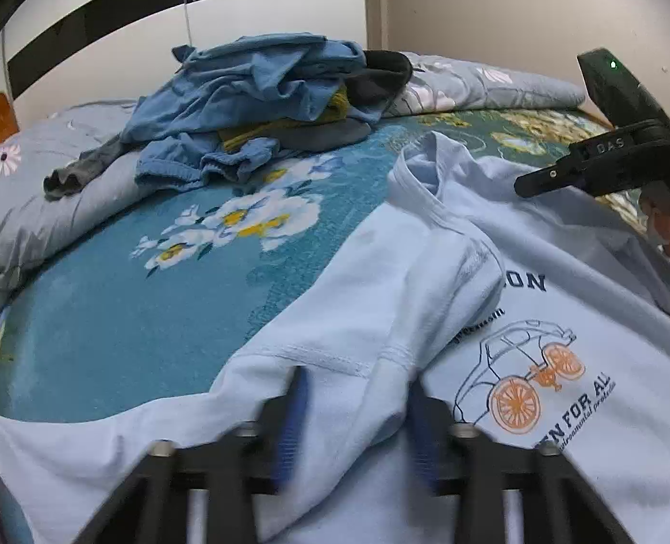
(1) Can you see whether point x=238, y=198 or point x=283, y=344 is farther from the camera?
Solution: Point x=238, y=198.
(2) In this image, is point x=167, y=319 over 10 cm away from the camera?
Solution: Yes.
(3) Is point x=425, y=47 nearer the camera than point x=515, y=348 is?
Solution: No.
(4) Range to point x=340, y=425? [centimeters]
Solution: Approximately 10.2 cm.
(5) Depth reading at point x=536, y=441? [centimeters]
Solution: Approximately 8.9 cm.
